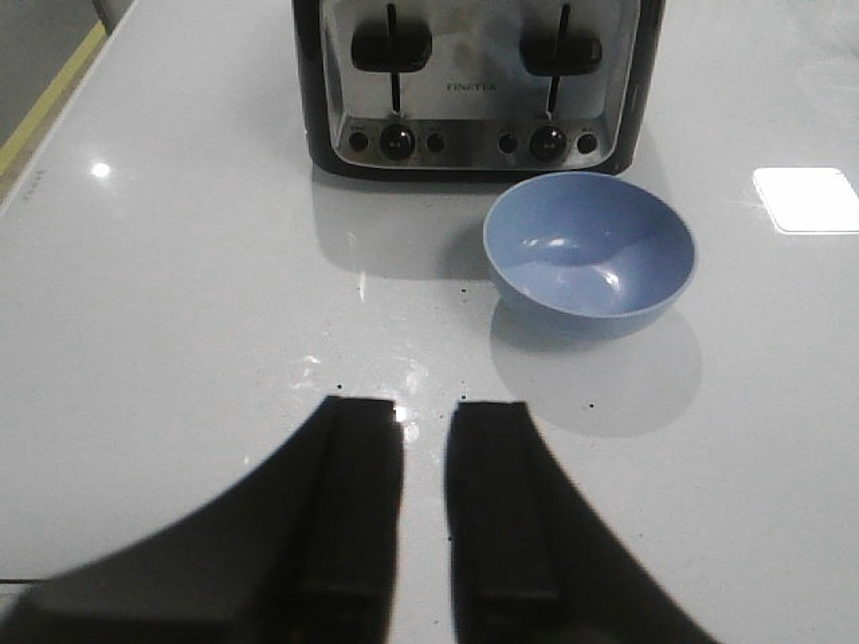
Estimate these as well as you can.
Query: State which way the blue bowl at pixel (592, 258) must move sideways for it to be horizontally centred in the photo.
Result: Left
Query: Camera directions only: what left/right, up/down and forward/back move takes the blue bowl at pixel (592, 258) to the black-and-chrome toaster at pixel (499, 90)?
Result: Left by 6.8 centimetres / up by 12.2 centimetres / back by 0.1 centimetres
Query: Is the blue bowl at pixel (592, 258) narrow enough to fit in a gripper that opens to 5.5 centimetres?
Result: Nope
